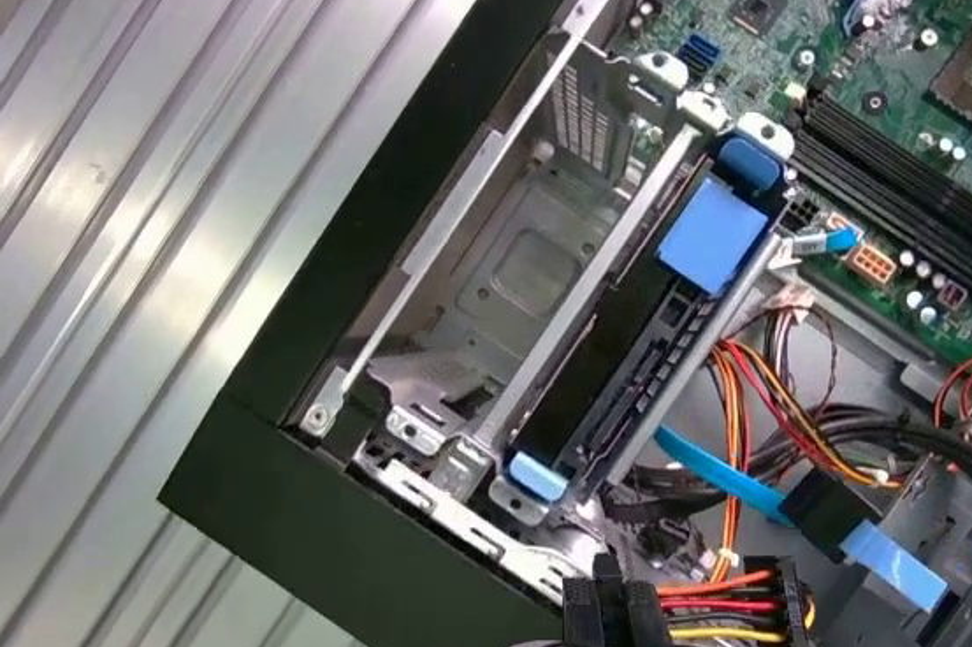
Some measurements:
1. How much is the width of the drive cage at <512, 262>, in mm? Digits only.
88
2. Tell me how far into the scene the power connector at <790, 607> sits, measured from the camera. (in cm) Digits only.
16.8
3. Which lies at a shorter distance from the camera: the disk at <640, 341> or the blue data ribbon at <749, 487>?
disk
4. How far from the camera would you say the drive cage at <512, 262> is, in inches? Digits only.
13.7
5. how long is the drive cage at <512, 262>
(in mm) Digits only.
137
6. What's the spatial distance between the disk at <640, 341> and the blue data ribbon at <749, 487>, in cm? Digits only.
7.1
